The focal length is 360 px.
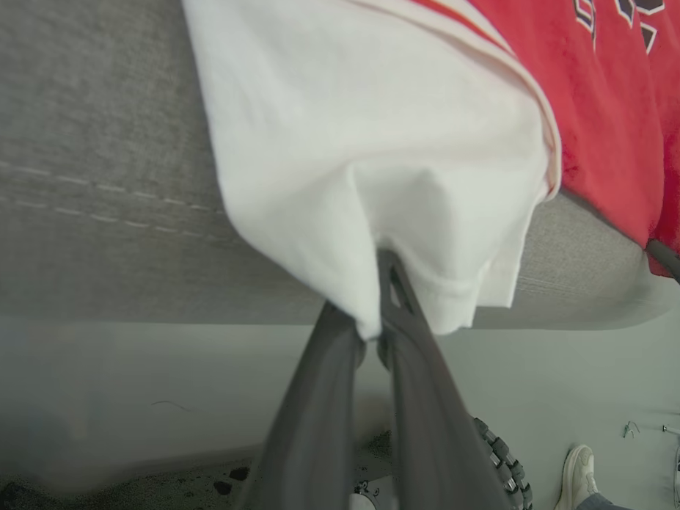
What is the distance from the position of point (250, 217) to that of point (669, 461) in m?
2.805

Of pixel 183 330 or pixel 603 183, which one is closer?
pixel 603 183

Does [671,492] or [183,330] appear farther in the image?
[671,492]

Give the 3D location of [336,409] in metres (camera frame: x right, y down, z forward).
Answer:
(-0.001, 0.026, 0.062)

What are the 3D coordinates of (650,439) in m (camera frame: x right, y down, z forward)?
(1.426, 0.851, 1.553)

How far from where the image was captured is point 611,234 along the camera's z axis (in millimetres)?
230

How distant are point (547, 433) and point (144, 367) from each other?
38.18 inches

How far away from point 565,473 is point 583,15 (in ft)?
3.791

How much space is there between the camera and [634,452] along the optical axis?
1.395m

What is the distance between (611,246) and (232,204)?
0.261m

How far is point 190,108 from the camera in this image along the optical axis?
7.6 cm

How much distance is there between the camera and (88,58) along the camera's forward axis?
0.064 m

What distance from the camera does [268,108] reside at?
8.2cm

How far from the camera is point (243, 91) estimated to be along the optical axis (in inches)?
3.10

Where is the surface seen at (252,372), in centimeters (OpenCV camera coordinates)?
(-10.2, 13.8, 43.0)

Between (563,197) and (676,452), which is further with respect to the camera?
(676,452)

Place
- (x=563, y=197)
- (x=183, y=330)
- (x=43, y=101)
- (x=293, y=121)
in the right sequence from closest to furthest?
(x=43, y=101) → (x=293, y=121) → (x=563, y=197) → (x=183, y=330)

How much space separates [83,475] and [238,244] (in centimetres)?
37.4

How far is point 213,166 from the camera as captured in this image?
83 millimetres

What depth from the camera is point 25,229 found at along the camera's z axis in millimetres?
75

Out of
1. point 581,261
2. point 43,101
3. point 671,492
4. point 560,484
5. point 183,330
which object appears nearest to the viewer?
point 43,101

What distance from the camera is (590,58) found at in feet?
0.518

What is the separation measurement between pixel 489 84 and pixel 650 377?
2107 mm
